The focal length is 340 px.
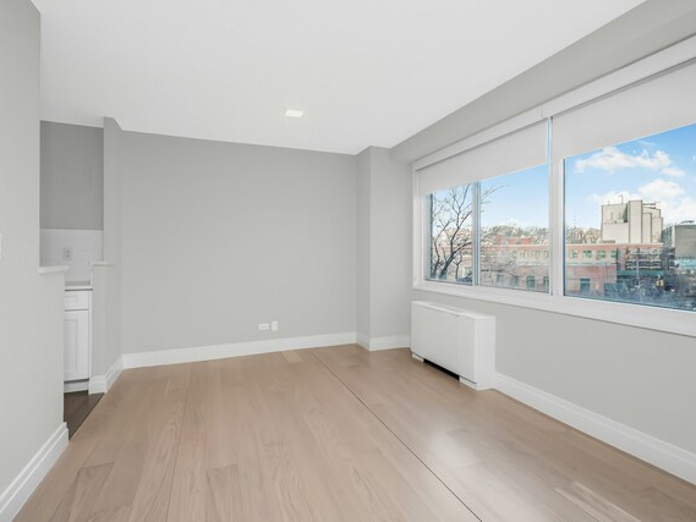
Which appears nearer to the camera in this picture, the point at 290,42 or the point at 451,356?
the point at 290,42

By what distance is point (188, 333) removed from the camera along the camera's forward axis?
4.12 metres

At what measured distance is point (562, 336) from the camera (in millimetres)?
2659

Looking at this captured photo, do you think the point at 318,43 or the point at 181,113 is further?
the point at 181,113

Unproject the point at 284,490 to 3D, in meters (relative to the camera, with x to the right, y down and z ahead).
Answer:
(-0.35, 1.27, 1.89)

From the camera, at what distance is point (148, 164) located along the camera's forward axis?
3960 millimetres

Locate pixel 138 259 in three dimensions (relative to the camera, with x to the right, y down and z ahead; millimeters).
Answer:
(-2389, -14, 3930)

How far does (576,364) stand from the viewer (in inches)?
100

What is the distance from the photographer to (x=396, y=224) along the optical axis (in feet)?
15.4

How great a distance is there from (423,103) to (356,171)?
181 cm

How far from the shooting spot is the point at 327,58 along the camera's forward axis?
8.15 feet

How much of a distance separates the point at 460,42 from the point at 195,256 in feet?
11.5

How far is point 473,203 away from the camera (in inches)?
153

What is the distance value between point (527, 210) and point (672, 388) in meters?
1.73

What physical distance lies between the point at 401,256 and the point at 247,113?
8.50 feet

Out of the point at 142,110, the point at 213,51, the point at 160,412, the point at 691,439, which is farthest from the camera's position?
the point at 142,110

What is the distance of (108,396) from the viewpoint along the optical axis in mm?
3131

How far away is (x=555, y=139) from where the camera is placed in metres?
2.78

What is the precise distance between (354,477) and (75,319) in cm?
289

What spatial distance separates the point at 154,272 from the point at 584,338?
168 inches

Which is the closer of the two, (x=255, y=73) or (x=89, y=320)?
(x=255, y=73)

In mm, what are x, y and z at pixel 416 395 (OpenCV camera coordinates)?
(631, 1238, 3159)

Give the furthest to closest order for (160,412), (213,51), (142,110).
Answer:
(142,110), (160,412), (213,51)
